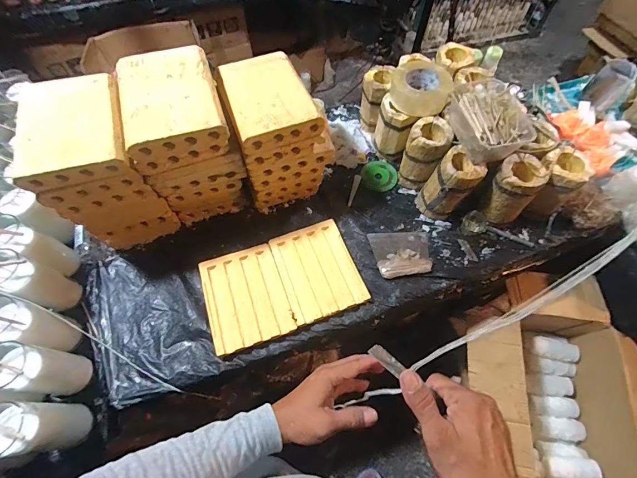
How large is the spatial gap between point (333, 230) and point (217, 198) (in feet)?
0.889

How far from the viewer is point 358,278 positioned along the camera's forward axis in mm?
715

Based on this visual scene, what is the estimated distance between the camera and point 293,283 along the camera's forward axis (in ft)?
2.336

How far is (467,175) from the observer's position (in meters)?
0.677

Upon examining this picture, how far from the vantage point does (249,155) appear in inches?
24.20

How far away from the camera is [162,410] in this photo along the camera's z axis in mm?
839

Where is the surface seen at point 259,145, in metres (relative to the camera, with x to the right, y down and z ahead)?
(-0.105, -0.168, 0.605)

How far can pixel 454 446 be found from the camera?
29.5 cm

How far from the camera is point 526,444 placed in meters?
0.727

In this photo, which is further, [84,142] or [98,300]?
[98,300]

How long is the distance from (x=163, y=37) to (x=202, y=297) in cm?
116.1

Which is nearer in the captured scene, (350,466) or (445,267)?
(445,267)

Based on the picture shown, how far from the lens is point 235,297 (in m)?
0.697

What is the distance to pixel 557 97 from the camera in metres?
1.012

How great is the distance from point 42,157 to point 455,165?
0.758m

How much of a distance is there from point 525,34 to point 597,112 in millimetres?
1554

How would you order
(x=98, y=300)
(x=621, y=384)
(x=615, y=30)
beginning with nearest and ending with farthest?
(x=98, y=300) → (x=621, y=384) → (x=615, y=30)

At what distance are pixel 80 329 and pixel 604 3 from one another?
8.577 ft

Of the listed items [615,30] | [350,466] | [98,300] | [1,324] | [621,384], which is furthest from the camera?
[615,30]

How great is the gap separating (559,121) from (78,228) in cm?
121.7

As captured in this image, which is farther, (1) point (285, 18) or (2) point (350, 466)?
(1) point (285, 18)

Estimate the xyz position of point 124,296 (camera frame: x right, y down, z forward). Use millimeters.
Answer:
(-409, 120, 711)

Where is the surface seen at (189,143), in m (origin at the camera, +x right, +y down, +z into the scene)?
(-0.214, -0.158, 0.557)
